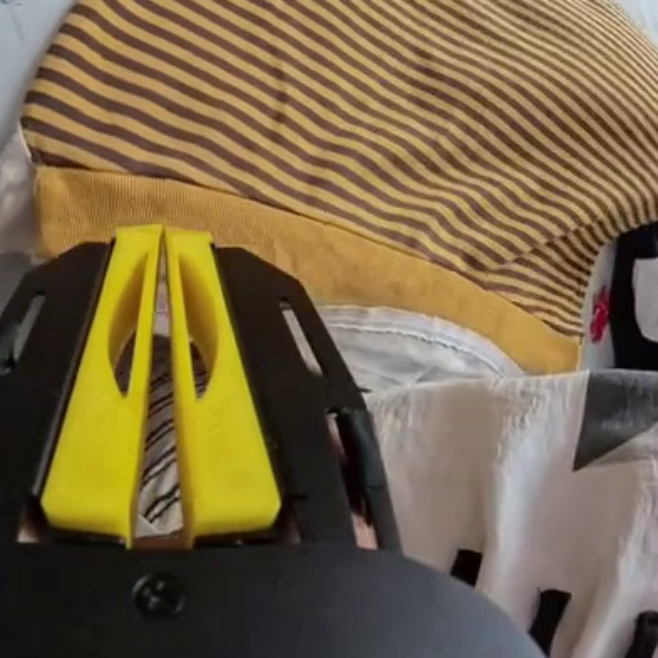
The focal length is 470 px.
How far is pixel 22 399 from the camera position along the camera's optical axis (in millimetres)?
66

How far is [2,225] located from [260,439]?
20.1 centimetres

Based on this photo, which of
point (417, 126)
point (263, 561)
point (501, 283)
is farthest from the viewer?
point (501, 283)

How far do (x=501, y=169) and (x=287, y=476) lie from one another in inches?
15.80

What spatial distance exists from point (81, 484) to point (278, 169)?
0.231 meters

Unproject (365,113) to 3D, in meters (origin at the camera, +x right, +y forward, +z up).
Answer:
(0.031, 0.304, 0.144)

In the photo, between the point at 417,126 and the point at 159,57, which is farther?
the point at 417,126

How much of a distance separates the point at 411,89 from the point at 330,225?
0.135 m

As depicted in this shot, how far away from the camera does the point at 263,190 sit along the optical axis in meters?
0.256

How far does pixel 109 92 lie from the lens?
0.195 metres

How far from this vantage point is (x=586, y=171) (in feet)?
1.571

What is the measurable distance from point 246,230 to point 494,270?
0.254 metres

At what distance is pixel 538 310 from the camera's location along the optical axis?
1.551ft

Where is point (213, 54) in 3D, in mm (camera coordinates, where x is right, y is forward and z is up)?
(-58, 227, 153)

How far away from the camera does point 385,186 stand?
31.9 centimetres

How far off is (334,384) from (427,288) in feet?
0.923

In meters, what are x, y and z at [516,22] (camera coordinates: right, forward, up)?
(0.201, 0.384, 0.271)

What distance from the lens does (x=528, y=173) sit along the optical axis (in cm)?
42.8

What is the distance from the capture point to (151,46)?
8.06 inches

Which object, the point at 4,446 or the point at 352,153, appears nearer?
the point at 4,446

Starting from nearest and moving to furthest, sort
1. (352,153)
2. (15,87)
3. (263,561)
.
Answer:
(263,561)
(15,87)
(352,153)

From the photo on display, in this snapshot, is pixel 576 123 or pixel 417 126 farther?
pixel 576 123

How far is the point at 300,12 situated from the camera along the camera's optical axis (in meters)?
0.258
